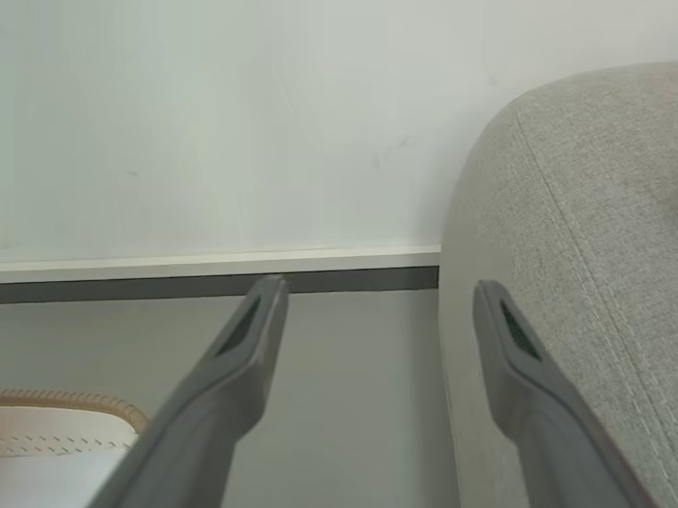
Input: closer one? the surface at (293, 436) / the surface at (122, 272)
Output: The surface at (293, 436)
Input: Tell me the distance from the camera to the surface at (199, 39). Use m. Roughly is fine.
Output: 0.45 meters
Input: Taking depth into account, what's the distance between the surface at (122, 272) and the surface at (162, 388), in m? Roughly is fine.
Output: 0.17 meters
